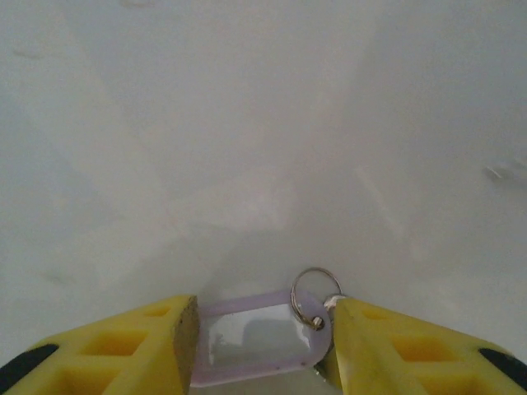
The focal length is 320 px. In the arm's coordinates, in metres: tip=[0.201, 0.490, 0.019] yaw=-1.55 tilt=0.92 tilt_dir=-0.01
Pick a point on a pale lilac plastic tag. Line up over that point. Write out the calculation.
Pale lilac plastic tag: pixel (253, 337)
Where the gripper would land: (265, 315)
Error right in the picture ≈ -0.004 m
Error up in the picture ≈ -0.007 m
Picture right, in the arm's axes = (cos(yaw), sin(yaw)) = (cos(-1.55), sin(-1.55)) = (0.021, -1.000)
Picture up, in the arm's axes = (-sin(yaw), cos(yaw)) = (1.000, 0.021)
Move = error right * picture right + error up * picture up = -0.004 * (0.021, -1.000) + (-0.007) * (1.000, 0.021) = (-0.007, 0.004) m
Target = tip + move = (0.201, 0.490) + (-0.007, 0.004) = (0.194, 0.494) m
Length of the move = sqrt((-0.007)^2 + 0.004^2) = 0.008 m
Lined up before moving (within 0.02 m)? 0.008 < 0.02, so yes
